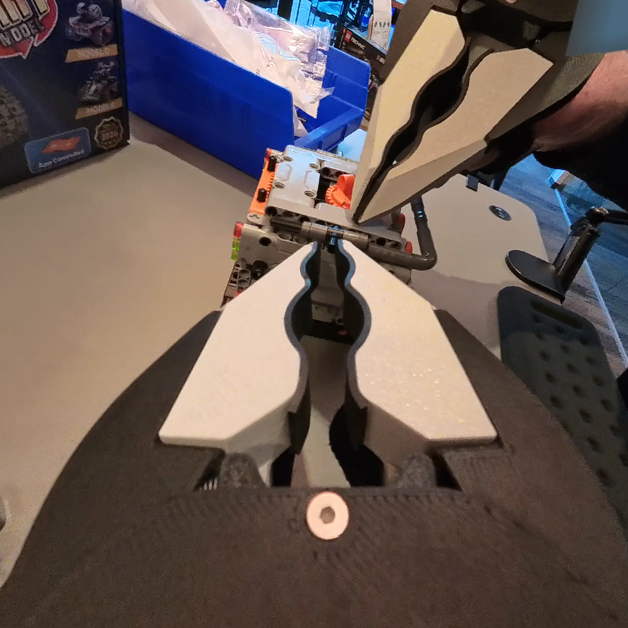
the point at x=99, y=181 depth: 290 millimetres
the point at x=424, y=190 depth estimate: 151 millimetres
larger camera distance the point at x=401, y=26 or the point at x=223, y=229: the point at x=223, y=229
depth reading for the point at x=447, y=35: 140 millimetres
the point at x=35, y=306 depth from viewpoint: 212 millimetres
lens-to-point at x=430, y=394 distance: 72 millimetres
